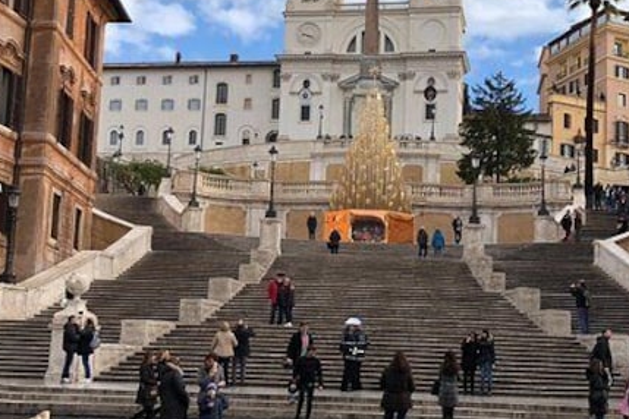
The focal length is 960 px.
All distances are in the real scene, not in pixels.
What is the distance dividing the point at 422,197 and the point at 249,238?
1648 centimetres

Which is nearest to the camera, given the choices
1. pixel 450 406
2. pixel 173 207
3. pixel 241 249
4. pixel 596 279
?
pixel 450 406

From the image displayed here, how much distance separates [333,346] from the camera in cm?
2440

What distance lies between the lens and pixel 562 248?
3969 cm

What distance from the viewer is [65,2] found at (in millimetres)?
36435

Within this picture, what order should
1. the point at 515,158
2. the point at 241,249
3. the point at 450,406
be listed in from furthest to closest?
the point at 515,158
the point at 241,249
the point at 450,406

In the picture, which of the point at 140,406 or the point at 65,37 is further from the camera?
the point at 65,37

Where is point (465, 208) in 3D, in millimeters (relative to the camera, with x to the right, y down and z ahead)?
(8966, -32, 56605)

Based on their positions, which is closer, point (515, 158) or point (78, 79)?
point (78, 79)

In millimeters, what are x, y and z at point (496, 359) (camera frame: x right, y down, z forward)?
(4466, 3690, 23242)

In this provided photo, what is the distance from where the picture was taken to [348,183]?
5366 centimetres

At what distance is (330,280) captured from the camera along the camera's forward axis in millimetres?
32127

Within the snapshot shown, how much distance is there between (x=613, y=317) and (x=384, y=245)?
49.8 ft

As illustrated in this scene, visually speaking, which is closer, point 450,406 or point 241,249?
point 450,406

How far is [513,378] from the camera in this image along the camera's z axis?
72.1 feet

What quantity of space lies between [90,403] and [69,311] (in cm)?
321

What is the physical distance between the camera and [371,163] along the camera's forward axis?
53615 mm

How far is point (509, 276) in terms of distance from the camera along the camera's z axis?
3460 cm

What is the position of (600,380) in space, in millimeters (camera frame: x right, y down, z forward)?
(4759, 2842, 15654)

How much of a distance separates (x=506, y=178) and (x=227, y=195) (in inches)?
848

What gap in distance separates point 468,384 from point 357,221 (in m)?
31.0

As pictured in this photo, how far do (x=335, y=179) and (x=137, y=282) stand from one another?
3091 centimetres

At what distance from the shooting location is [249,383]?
73.8ft
